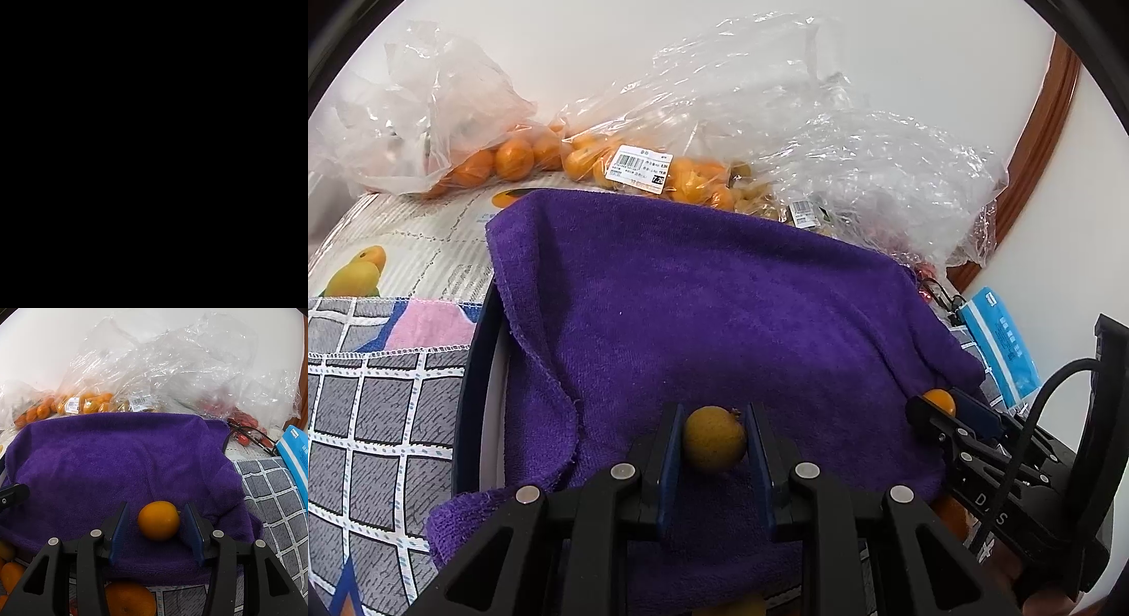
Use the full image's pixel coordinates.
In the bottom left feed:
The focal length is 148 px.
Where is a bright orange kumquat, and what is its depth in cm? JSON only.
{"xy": [158, 520], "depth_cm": 10.5}
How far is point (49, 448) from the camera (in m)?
0.199
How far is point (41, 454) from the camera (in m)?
0.189
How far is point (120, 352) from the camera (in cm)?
23.1
